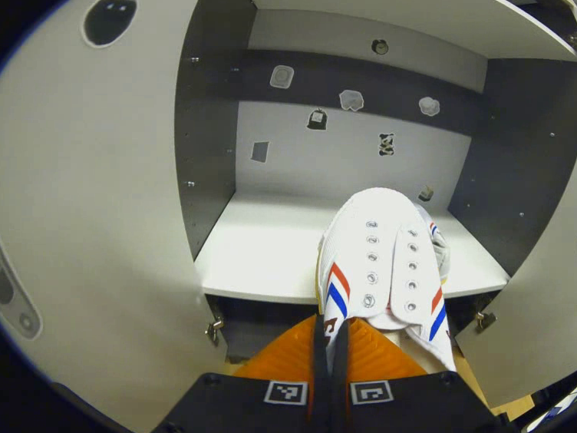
Operator: The surface at <240, 273> and the shoe cabinet at <367, 153>: distance? Use cm. Answer in JSON.
Robot: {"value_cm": 34.2}
Operator: Is the surface at <356, 176> more than 38 cm from where the picture was taken? Answer in JSON.
Robot: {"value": true}
Operator: Which is farther from the spot the photo was taken from, the surface at <519, 207> or the shoe cabinet at <367, 153>? Answer in JSON.
Robot: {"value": "shoe cabinet at <367, 153>"}
